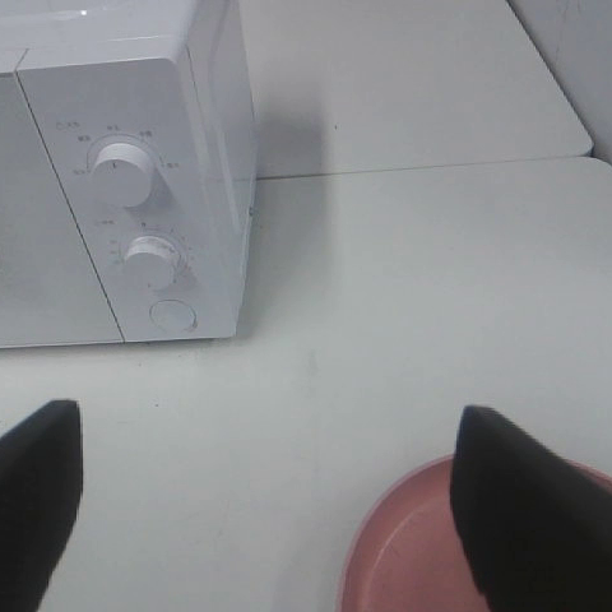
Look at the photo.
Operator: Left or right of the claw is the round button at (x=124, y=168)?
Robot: left
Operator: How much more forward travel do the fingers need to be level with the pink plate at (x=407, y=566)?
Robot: 18.8 centimeters
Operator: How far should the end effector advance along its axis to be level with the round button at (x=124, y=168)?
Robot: 27.8 centimeters
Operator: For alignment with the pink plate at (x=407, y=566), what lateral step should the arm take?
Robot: 8.3 centimeters right
